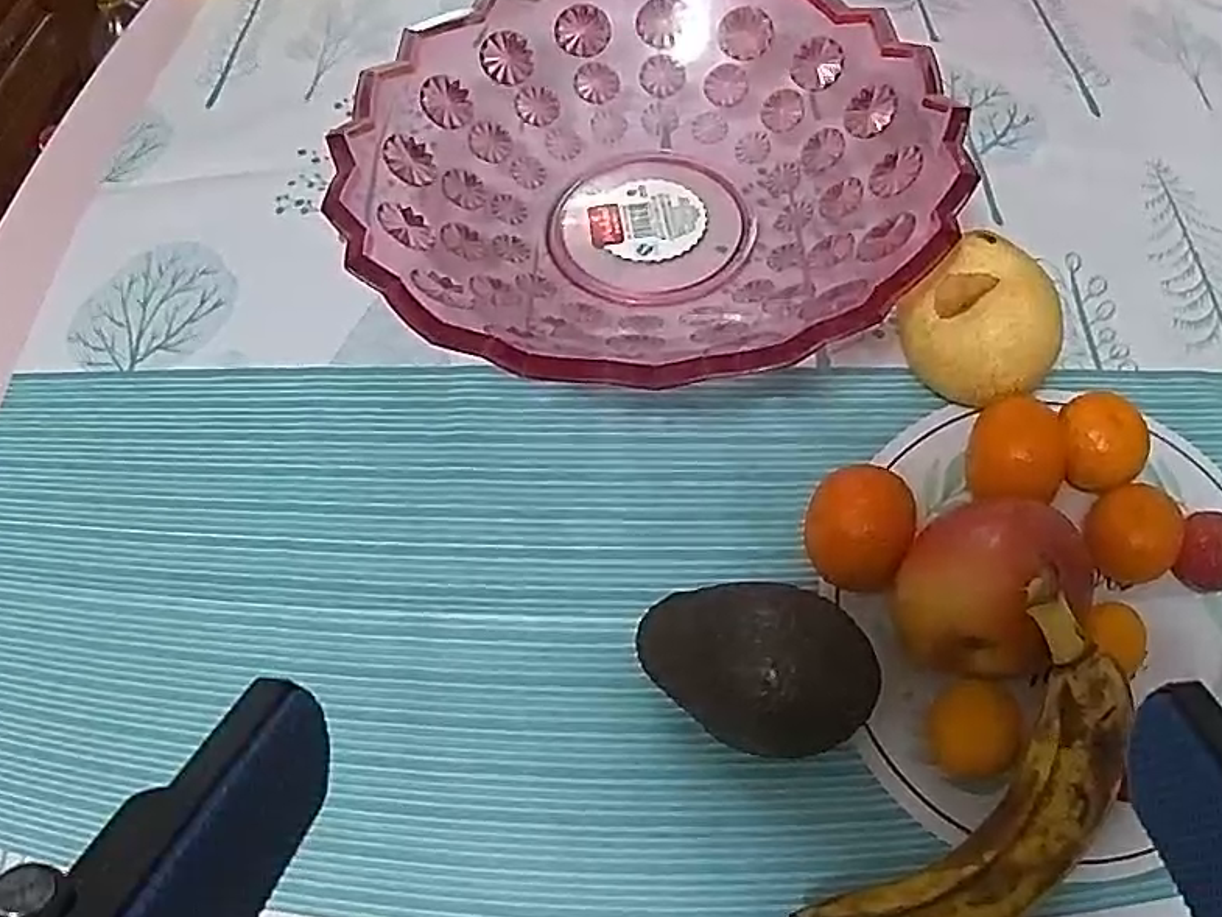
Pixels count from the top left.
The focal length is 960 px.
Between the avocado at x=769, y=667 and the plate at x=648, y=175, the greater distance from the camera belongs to the plate.
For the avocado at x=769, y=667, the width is 8 centimetres.
